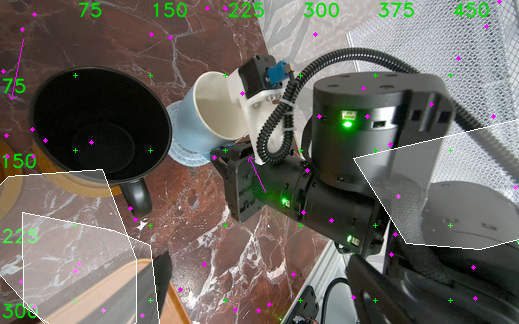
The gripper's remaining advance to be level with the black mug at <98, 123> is 15 cm.
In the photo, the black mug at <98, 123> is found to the left of the gripper.
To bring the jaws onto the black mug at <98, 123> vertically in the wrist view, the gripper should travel 3 cm up.
